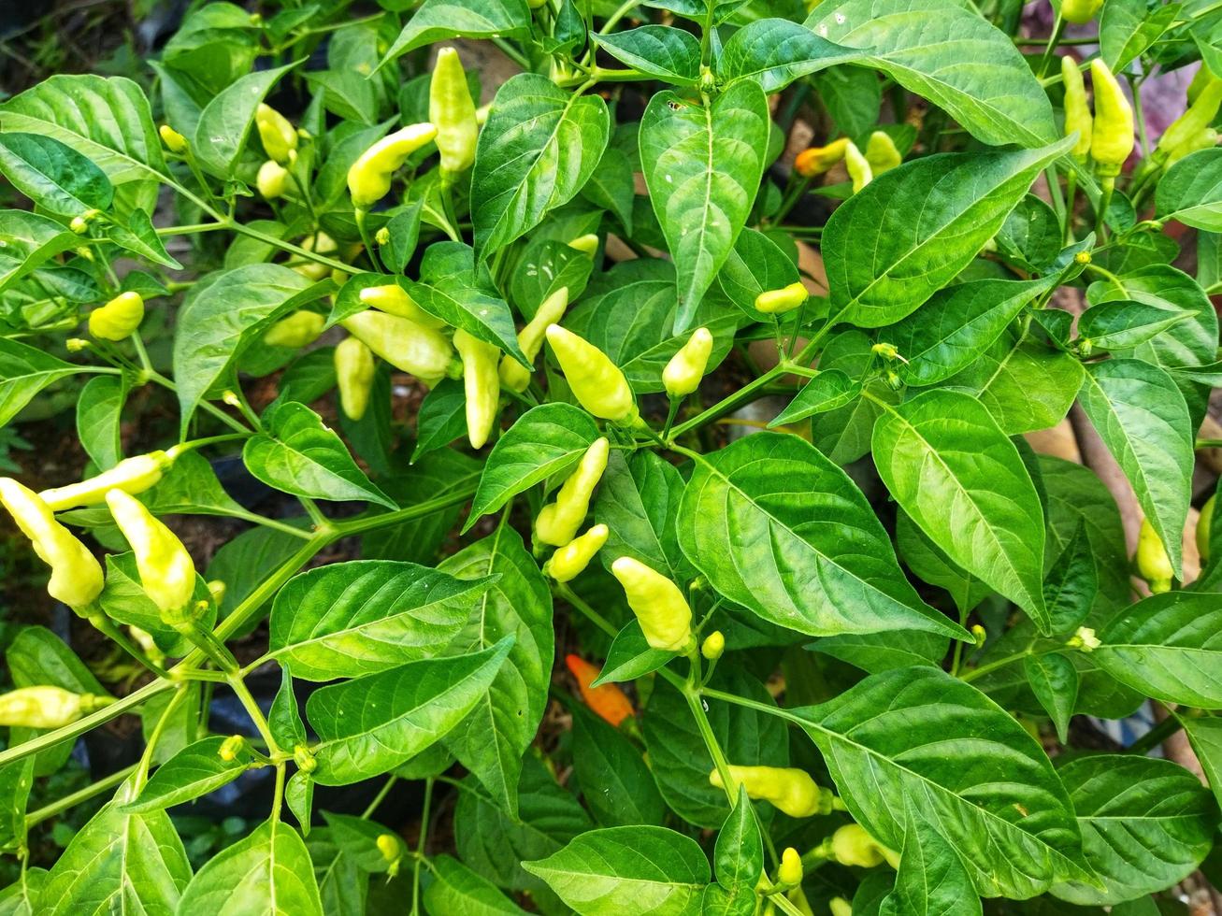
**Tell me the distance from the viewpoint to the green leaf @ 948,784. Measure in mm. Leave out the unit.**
247

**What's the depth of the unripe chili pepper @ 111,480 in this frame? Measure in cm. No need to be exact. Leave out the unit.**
26

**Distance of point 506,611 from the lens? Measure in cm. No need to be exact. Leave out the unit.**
27

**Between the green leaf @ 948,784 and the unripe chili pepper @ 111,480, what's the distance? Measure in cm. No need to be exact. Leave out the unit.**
21

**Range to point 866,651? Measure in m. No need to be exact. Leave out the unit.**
0.28

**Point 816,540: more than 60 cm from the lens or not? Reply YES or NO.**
NO.

